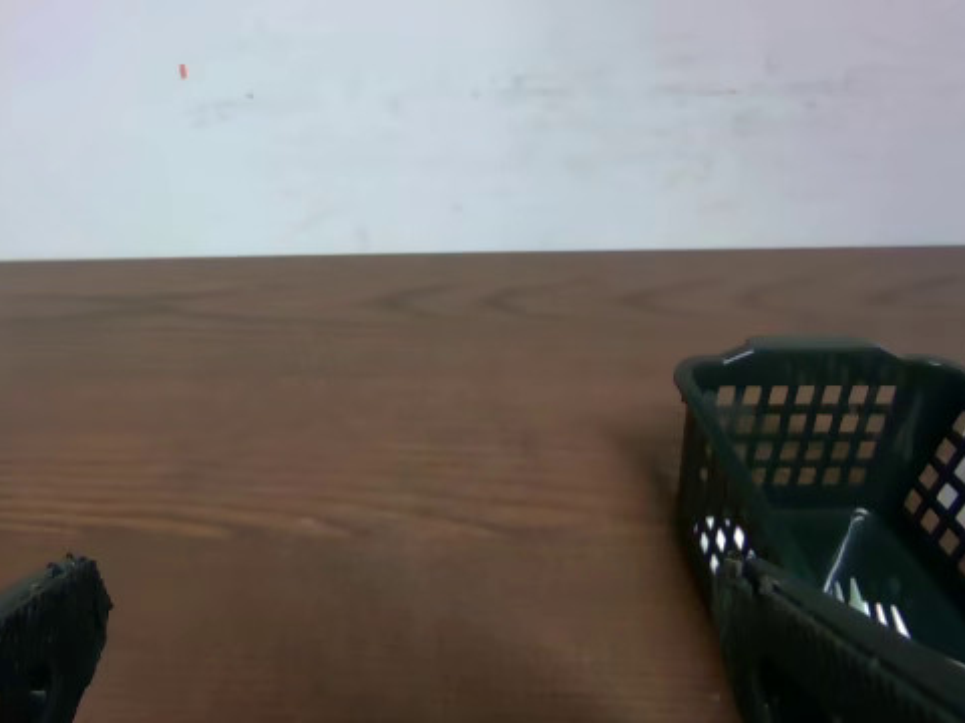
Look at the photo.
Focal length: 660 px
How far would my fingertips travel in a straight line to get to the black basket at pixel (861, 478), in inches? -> 12.2
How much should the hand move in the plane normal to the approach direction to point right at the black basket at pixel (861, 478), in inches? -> right 8.7 and down 4.5
